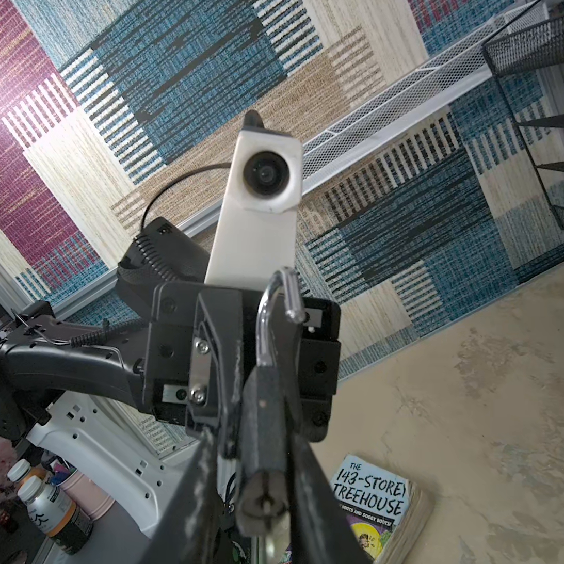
The dark padlock near 264,427 is the target. How far do I shift sideways and vertically to align? Answer: Move 0.4 cm right and 1.4 cm up.
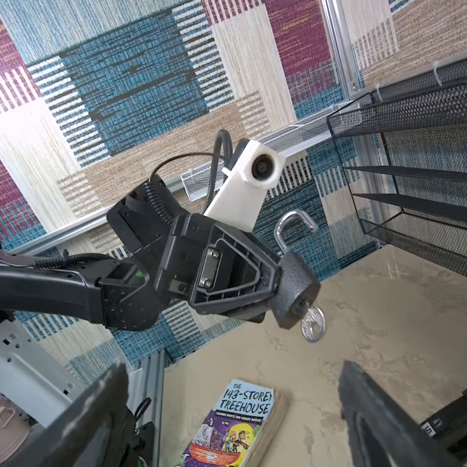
The dark padlock near 296,282 is the target. How far do I shift sideways and vertically to align? Answer: Move 3.5 cm right and 0.1 cm up.
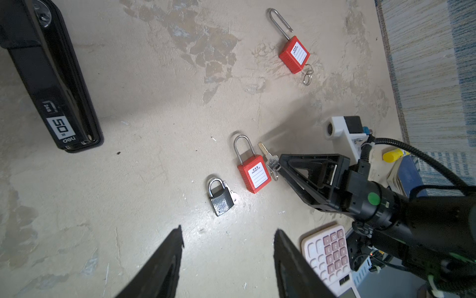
The black stapler near 51,77 is the target. How far do I shift sideways and vertically to align? Answer: Move 15.4 cm left and 7.1 cm up.
